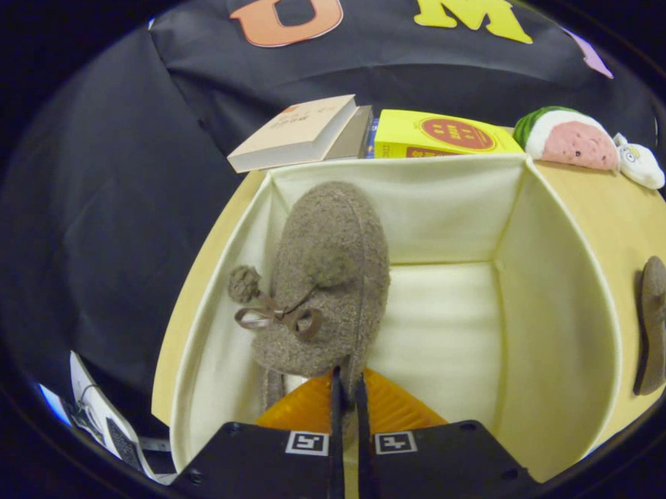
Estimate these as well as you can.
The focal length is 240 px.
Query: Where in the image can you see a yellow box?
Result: (439,136)
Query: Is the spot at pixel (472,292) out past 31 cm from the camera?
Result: no
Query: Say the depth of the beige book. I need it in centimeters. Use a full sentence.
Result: From where the picture was taken, the beige book is about 32.6 cm away.
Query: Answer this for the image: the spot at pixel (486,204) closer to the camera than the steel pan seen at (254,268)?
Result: I don't see the steel pan anywhere in the frame.
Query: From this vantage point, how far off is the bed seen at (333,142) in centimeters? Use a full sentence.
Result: I can't find the bed in this picture.
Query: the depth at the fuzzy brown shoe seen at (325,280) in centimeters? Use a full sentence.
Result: Relative to the camera, the fuzzy brown shoe seen at (325,280) sits at a depth of 13.0 cm.
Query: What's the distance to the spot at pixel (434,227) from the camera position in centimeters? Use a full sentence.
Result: From where the picture was taken, the spot at pixel (434,227) is about 18.0 cm away.
